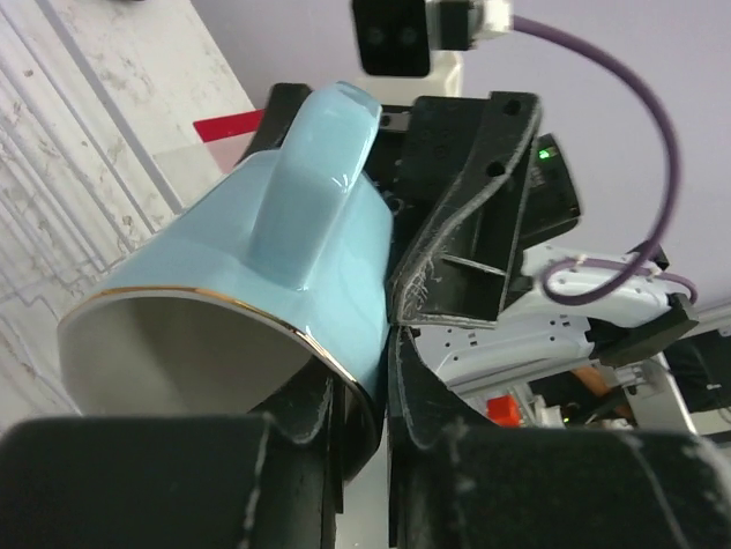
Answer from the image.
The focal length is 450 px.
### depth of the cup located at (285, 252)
The cup located at (285, 252) is at a depth of 4.2 inches.

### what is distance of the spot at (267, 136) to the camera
The distance between the lens and the spot at (267, 136) is 8.5 inches.

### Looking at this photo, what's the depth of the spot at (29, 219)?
Looking through the camera, the spot at (29, 219) is about 14.5 inches away.

